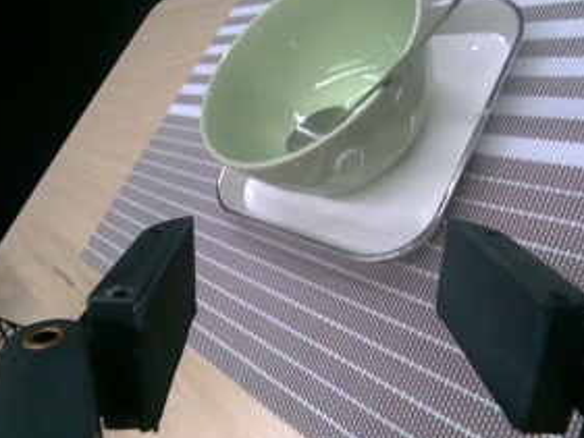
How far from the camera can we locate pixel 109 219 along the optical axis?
392 mm

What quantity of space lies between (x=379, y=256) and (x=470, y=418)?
0.071 m

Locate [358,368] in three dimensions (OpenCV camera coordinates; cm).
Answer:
(2.9, 6.7, 20.3)

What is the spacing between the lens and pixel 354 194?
0.245m

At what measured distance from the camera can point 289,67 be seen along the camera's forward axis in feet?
0.881

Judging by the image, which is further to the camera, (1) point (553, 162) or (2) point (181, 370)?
(2) point (181, 370)

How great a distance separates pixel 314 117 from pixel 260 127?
35 mm

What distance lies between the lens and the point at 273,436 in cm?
21.1

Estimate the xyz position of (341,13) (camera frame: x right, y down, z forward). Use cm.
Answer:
(2.7, -11.3, 24.7)

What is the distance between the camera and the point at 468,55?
24.5 centimetres

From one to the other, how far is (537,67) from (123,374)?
0.757 feet

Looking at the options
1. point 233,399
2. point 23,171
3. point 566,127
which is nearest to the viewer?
point 566,127

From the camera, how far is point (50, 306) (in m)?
0.381

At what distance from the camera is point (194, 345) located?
0.870ft

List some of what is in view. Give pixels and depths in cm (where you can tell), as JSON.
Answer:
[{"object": "pale green ceramic bowl", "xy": [316, 75], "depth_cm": 27.2}, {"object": "slim metal spoon", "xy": [314, 127]}, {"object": "white square plate", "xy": [416, 200], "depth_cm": 22.2}]

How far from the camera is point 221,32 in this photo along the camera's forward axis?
43.3 cm

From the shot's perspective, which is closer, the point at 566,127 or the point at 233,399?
the point at 566,127

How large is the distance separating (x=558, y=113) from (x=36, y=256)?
45.3 cm
